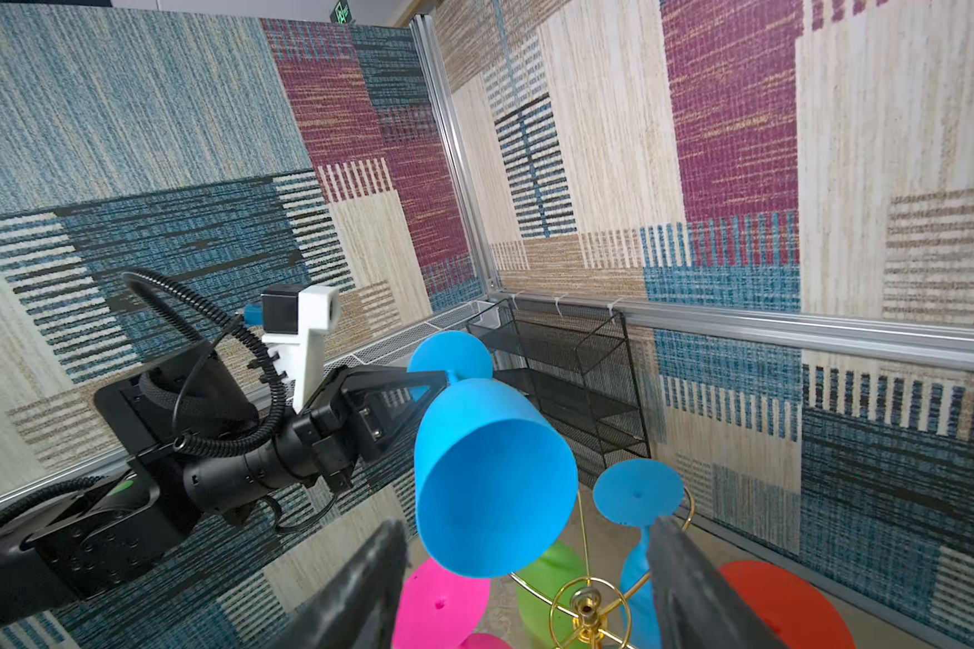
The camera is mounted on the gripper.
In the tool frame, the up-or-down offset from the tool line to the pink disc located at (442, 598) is 20.5 centimetres down.
